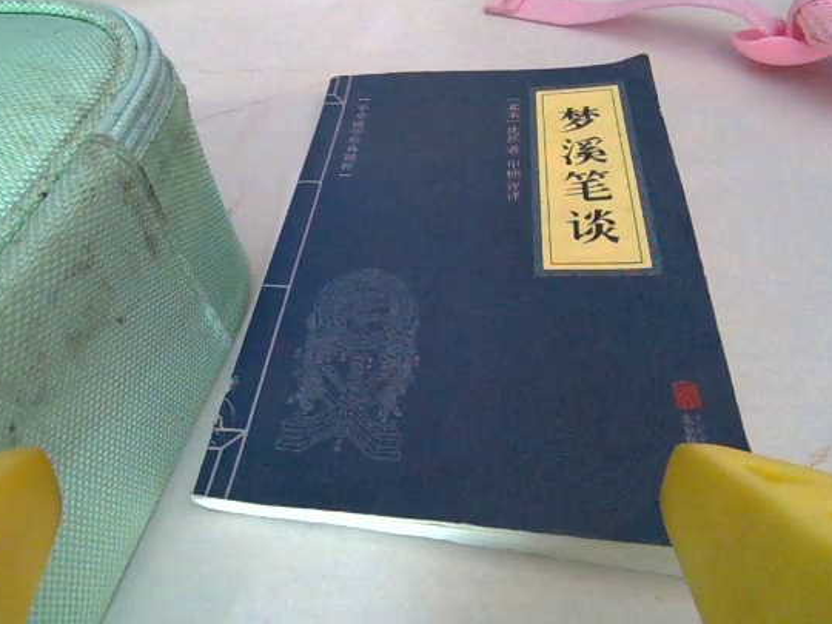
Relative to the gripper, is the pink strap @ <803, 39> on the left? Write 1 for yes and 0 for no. 0
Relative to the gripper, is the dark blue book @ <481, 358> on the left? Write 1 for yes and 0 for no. 0
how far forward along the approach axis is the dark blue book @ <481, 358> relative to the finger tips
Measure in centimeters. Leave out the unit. 6.6
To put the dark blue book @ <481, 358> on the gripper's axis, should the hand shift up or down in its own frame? down
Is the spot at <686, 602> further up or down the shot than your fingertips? down
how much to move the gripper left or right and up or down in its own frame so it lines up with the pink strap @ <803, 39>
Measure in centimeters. right by 17.0, then up by 4.7
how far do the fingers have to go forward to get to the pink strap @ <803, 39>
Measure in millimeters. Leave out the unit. 172
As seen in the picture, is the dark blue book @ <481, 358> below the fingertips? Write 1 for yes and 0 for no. 0
